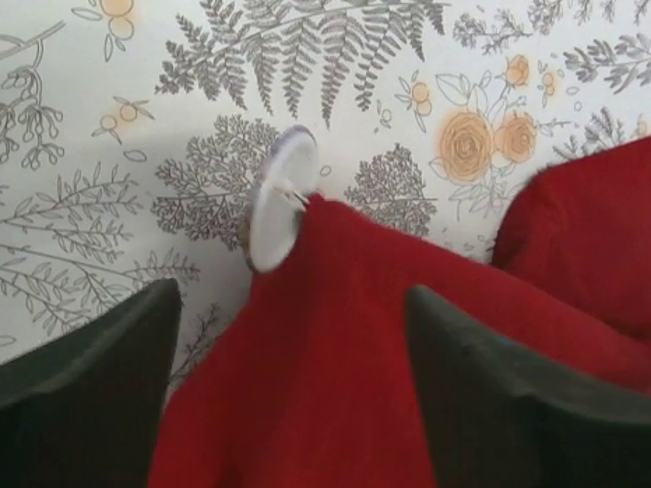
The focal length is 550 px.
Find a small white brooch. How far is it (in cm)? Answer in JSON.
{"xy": [281, 200], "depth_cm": 24.5}
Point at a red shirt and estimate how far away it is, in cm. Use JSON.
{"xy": [319, 434], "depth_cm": 23.9}
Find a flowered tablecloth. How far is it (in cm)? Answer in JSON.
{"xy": [319, 16], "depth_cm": 25.6}
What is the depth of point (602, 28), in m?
0.343
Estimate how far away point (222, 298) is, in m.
0.252
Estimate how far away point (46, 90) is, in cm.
20.9
